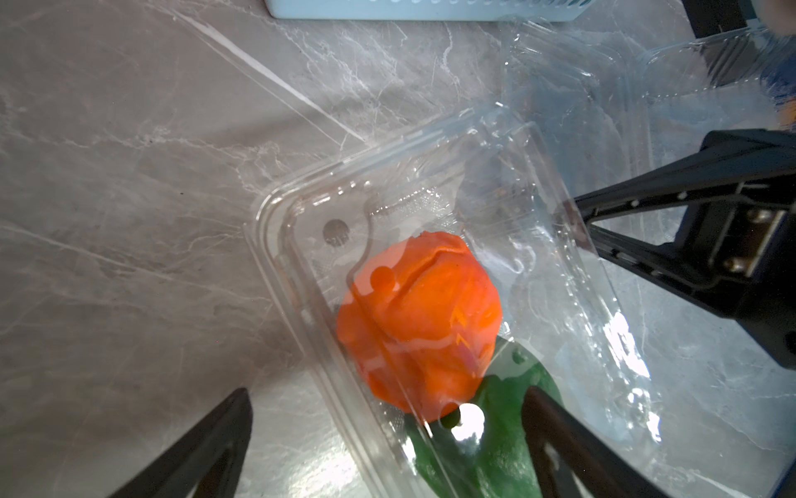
The in-plane displacement between the gripper axis and the orange at x=420, y=321 amounts to 0.011 metres to the right and 0.014 metres up.
The forward offset of the orange at x=420, y=321 from the gripper's fingertips along the gripper's axis is 0.022 metres.
